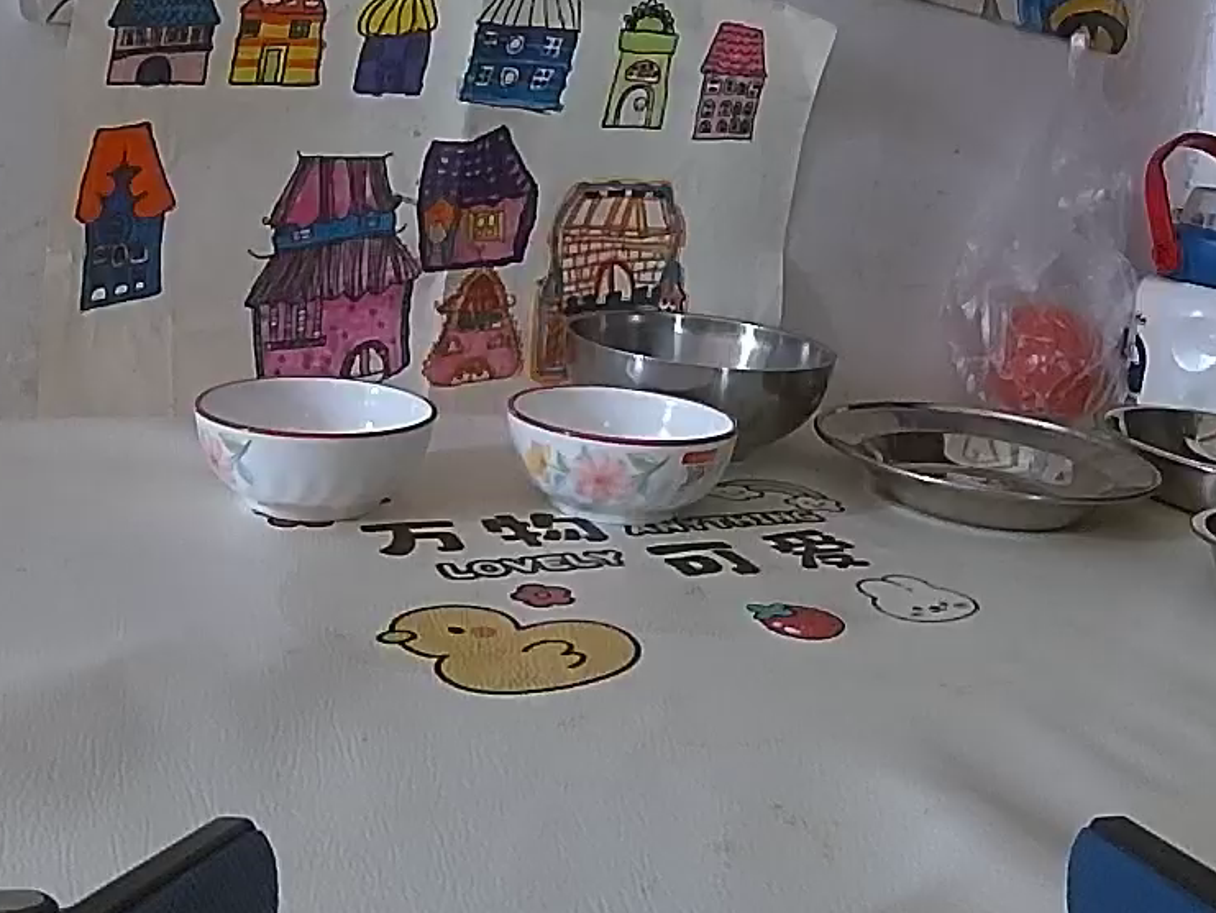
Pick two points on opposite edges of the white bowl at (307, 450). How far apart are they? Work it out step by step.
Real span ~ 7.9 cm
Edge pixels: (202, 450), (425, 450)
Span in pixels = 425 - 202 = 223 px
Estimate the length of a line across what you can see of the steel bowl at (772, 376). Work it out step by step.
Real span ~ 11.1 cm
Edge pixels: (570, 344), (815, 408)
Span in pixels = sqrt((815 - 570)**2 + (408 - 344)**2) = 253 px
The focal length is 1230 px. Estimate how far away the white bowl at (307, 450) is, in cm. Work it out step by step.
Depth = focal length * real span / span in pixels = 1230 * 7.9 / 223 = 43.6 cm
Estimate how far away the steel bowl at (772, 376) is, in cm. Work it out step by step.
Depth = focal length * real span / span in pixels = 1230 * 11.1 / 253 = 54.0 cm
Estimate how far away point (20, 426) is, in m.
0.48
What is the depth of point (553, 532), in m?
0.44
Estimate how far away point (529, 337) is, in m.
0.59
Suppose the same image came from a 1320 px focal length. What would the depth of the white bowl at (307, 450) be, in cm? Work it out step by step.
Depth = focal length * real span / span in pixels = 1320 * 7.9 / 223 = 46.8 cm
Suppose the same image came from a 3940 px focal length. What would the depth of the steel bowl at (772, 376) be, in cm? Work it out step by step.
Depth = focal length * real span / span in pixels = 3940 * 11.1 / 253 = 172.9 cm
